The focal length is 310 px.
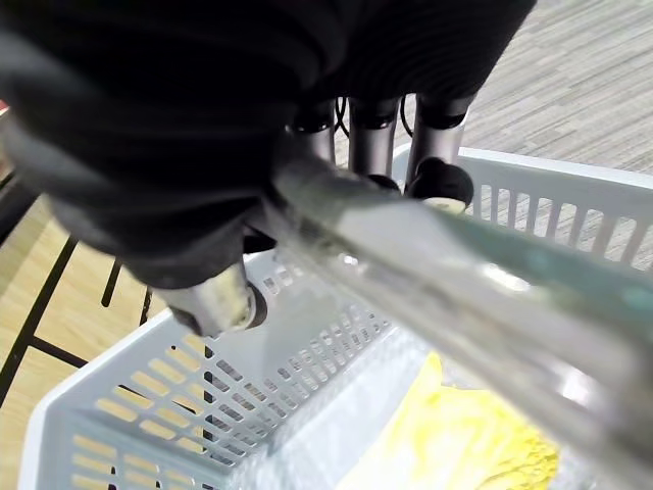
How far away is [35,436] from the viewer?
0.177 metres

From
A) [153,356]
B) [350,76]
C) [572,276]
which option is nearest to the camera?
[572,276]

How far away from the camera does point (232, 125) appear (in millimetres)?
52

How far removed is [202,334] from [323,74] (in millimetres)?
78

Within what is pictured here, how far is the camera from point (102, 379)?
0.210 m

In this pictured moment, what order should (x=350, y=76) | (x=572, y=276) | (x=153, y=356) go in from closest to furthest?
1. (x=572, y=276)
2. (x=350, y=76)
3. (x=153, y=356)

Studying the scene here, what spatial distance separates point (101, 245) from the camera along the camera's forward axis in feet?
0.211

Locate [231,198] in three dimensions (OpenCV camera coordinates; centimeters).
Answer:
(-1.7, -1.2, 6.1)

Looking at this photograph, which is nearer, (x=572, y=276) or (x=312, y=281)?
(x=572, y=276)

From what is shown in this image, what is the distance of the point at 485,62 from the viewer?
0.066 m

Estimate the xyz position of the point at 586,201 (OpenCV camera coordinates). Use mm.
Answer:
(143, -30, 165)

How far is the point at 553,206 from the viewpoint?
0.185 meters

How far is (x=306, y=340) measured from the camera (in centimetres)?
26.5

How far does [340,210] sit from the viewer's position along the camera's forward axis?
0.062 m

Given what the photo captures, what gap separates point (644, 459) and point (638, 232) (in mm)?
169

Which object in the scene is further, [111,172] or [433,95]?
[433,95]

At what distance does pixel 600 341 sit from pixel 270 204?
0.203 feet

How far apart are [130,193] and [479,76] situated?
7.8cm

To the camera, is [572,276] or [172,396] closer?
[572,276]

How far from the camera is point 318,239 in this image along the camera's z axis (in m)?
0.065

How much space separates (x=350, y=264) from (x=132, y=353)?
0.219 m

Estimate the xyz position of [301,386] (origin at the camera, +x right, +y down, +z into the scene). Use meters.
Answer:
(-0.016, 0.118, 0.282)

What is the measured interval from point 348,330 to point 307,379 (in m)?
0.058
